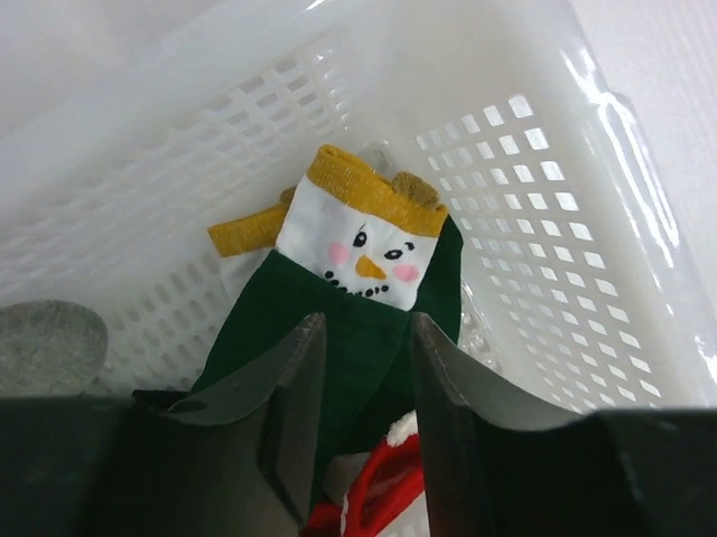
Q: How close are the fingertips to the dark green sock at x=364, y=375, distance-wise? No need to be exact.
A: 2 inches
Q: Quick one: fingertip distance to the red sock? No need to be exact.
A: 4 inches
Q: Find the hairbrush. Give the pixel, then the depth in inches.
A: not in frame
